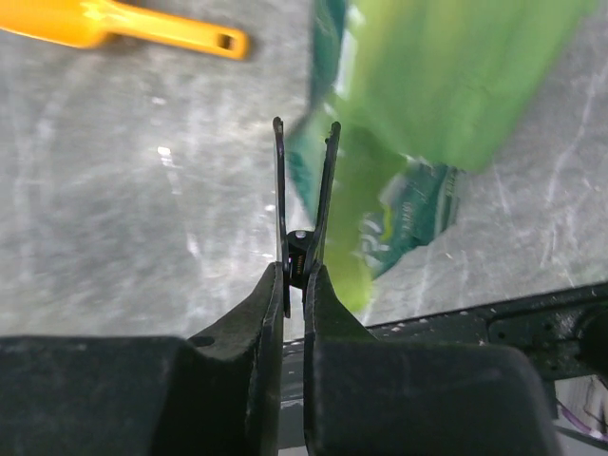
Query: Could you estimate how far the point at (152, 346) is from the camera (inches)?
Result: 1.3in, roughly.
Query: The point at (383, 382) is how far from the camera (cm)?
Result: 3.1cm.
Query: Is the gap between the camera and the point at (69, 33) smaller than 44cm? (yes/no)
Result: Yes.
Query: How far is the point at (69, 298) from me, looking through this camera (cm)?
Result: The camera is 39.6cm from the point at (69, 298).
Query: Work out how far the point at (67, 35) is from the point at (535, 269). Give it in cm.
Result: About 45.4cm, straight-line.
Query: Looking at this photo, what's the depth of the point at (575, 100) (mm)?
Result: Around 302mm.
